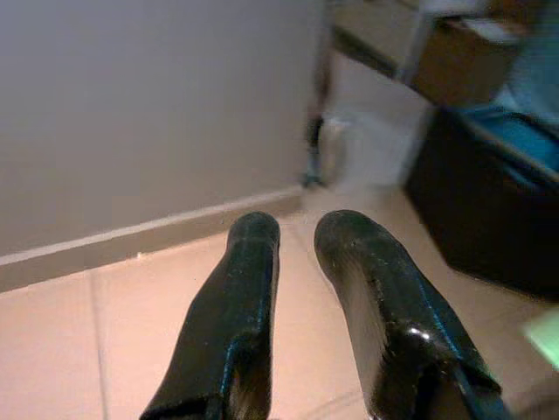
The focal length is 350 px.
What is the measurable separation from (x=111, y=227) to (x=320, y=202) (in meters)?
0.585

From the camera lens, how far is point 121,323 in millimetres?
806

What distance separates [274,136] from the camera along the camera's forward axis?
0.862 m

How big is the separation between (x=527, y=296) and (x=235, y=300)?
1.072 metres

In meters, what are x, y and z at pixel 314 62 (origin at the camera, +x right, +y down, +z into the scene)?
(0.080, -0.326, 0.807)

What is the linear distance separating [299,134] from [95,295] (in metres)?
0.630

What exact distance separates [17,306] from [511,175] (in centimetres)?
117.5

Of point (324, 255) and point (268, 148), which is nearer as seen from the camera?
point (324, 255)

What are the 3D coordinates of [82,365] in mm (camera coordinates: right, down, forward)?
(-417, 337, 747)

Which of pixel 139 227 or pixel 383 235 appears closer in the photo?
pixel 383 235

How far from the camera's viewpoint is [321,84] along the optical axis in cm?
99.9

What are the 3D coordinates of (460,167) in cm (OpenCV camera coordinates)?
(46.0, -9.7, 89.6)

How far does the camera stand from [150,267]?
0.902 m

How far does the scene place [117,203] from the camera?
0.807 meters

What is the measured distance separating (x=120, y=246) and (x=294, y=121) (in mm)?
526

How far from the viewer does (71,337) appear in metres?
0.783

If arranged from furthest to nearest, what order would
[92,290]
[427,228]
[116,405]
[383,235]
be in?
[427,228] > [92,290] > [116,405] > [383,235]

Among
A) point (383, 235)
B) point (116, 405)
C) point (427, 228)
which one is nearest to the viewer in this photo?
point (383, 235)

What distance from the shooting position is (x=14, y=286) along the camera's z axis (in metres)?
0.824

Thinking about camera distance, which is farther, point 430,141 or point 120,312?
point 430,141

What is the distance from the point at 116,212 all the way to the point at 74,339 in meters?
0.294

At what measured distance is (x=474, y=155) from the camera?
85.6 centimetres

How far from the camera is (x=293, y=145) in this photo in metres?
0.903
